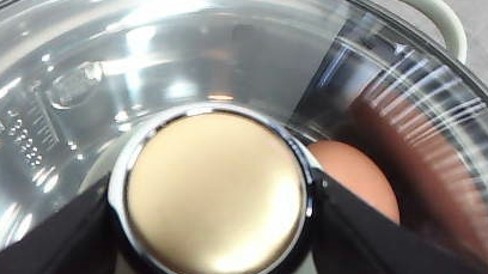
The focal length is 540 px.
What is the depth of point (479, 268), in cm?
20.9
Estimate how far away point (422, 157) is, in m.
0.236
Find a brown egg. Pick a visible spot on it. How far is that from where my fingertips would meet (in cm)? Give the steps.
Where the fingertips would meet: at (213, 188), depth ≈ 13.3 cm
Brown egg: at (357, 176), depth ≈ 25.6 cm
Ahead = object depth - fingertip depth = 25.6 - 13.3 = 12.3 cm
Right of the fingertips ≈ 6.8 cm
Down from the fingertips ≈ 1.9 cm
Distance = √(ahead² + right² + down²) = √(12.3² + 6.8² + 1.9²) = 14.2 cm
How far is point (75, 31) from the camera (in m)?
0.232
